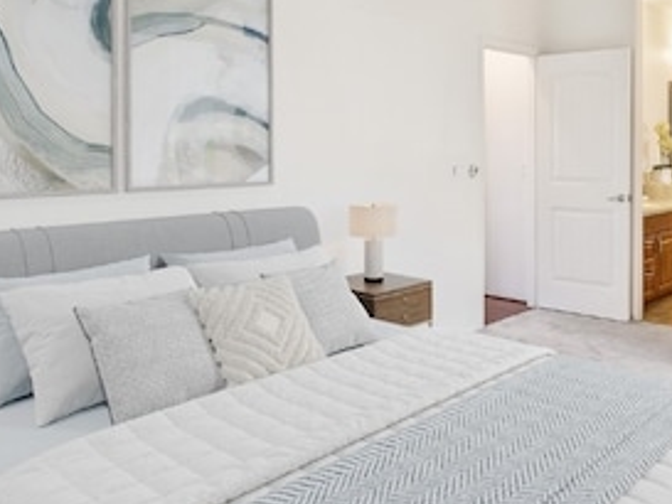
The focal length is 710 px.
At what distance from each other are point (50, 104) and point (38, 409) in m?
1.22

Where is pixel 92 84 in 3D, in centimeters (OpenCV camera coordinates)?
(-97, -70, 300)

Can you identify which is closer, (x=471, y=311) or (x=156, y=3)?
(x=156, y=3)

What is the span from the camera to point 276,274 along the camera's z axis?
2.89 m

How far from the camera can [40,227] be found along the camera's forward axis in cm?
294

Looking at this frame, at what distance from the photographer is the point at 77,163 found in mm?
3010

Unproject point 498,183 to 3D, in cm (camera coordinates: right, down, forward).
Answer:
(139, -59, 583)

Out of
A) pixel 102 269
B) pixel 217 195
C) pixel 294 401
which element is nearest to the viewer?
pixel 294 401

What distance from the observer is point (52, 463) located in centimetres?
193

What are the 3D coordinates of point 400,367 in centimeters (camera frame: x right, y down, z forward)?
(23, 38, 246)

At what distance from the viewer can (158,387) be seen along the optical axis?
227 cm

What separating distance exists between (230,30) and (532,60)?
2.84 m

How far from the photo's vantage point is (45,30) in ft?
9.35

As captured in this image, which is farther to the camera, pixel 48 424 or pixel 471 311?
pixel 471 311

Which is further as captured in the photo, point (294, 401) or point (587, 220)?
point (587, 220)

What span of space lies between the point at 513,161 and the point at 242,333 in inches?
150

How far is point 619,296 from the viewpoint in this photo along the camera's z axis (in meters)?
5.08

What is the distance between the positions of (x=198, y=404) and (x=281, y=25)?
207cm

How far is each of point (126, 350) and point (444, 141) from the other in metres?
2.77

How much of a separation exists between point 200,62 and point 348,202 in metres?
1.16

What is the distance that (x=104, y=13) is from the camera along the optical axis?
9.79 feet

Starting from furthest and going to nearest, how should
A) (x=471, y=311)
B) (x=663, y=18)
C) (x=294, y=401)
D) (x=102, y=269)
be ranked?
(x=663, y=18) > (x=471, y=311) > (x=102, y=269) > (x=294, y=401)

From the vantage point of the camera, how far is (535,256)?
556 centimetres
